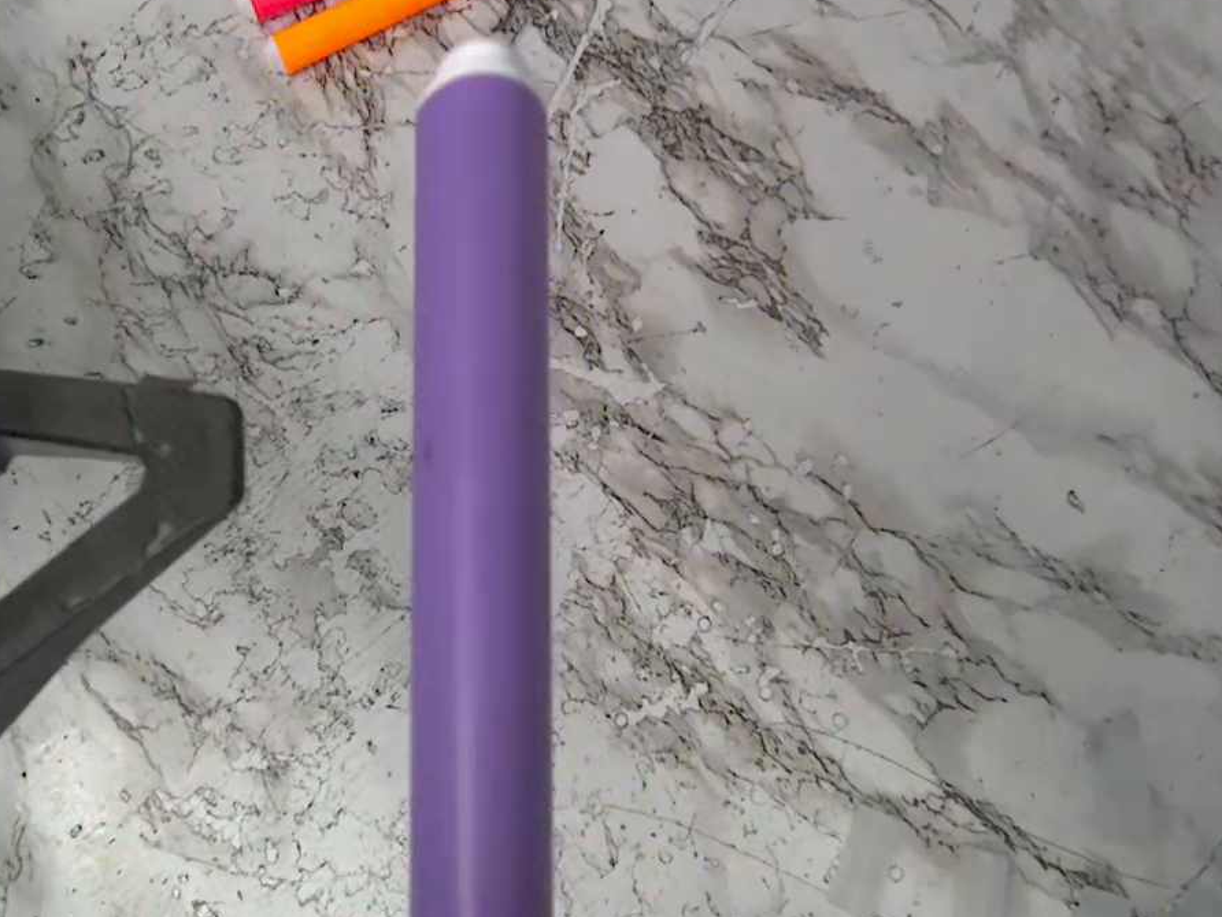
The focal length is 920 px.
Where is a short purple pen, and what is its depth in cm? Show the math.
Pixel: (482, 141)
Edge pixels: (414, 538), (548, 538)
Apparent size = 548 - 414 = 134 px
True size ≈ 1.4 cm
Depth = focal length · true size / apparent size = 920 · 1.4 / 134 = 9.6 cm
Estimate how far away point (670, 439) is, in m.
0.37
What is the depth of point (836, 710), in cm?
34.8
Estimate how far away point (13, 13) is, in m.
0.40
